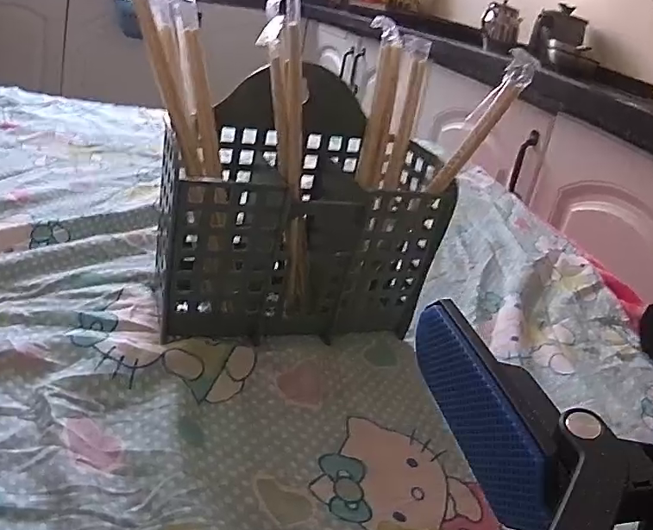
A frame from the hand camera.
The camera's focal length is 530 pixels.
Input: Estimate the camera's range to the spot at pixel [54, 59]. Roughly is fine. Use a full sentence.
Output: The range from the camera to the spot at pixel [54, 59] is 1478 mm.
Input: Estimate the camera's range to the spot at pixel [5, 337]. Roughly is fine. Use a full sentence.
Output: The range from the camera to the spot at pixel [5, 337] is 258 mm.
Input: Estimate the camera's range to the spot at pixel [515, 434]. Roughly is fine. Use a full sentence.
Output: The range from the camera to the spot at pixel [515, 434] is 83 mm.
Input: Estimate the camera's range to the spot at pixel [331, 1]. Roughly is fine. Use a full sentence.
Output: The range from the camera to the spot at pixel [331, 1] is 2062 mm.
